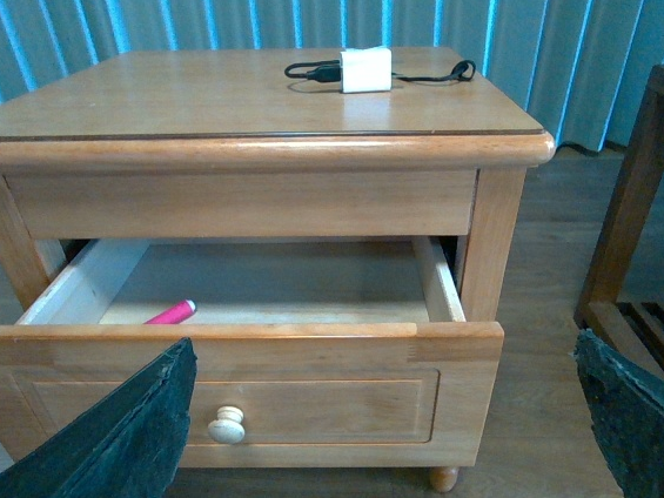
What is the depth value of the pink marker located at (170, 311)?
about 480 millimeters
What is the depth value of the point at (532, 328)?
about 879 millimeters
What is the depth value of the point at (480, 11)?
about 1493 millimeters
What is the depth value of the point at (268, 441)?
about 362 millimeters
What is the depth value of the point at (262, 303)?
about 502 millimeters
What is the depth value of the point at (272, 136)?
about 347 millimeters
